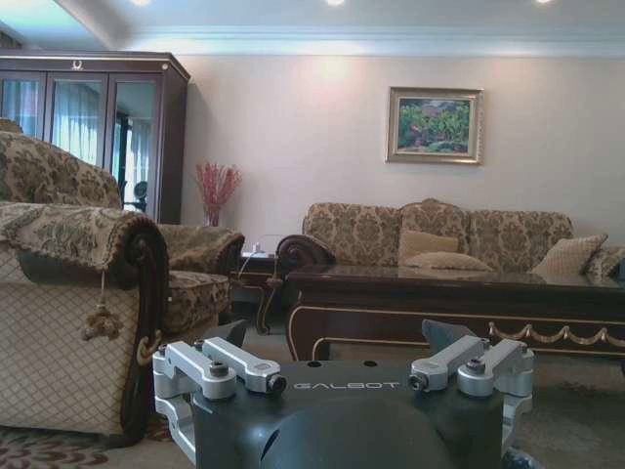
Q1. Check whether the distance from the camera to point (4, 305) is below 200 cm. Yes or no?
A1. yes

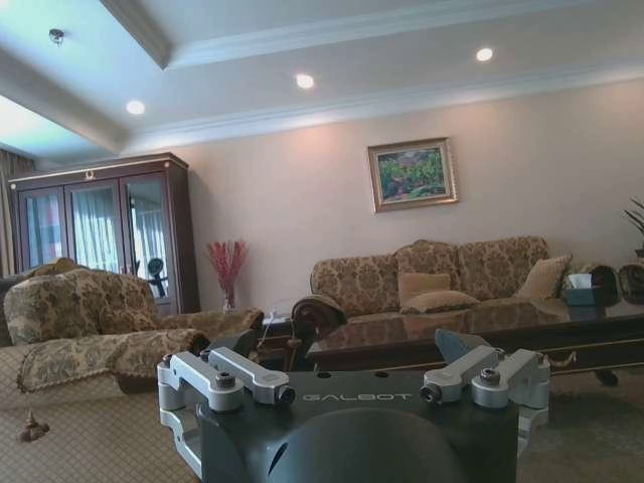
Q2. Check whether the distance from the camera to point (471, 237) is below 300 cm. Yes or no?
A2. no

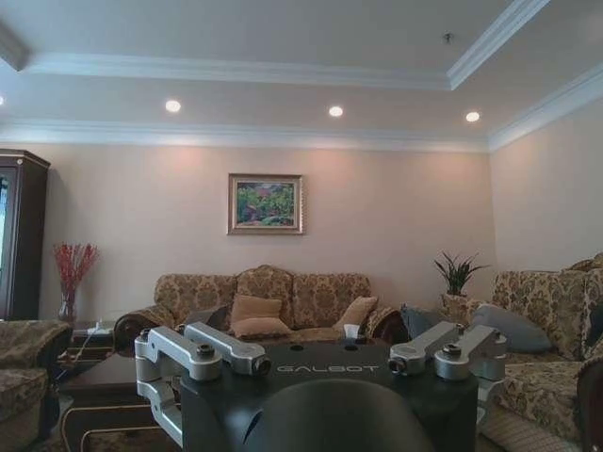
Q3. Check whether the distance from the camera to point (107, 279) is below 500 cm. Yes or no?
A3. yes

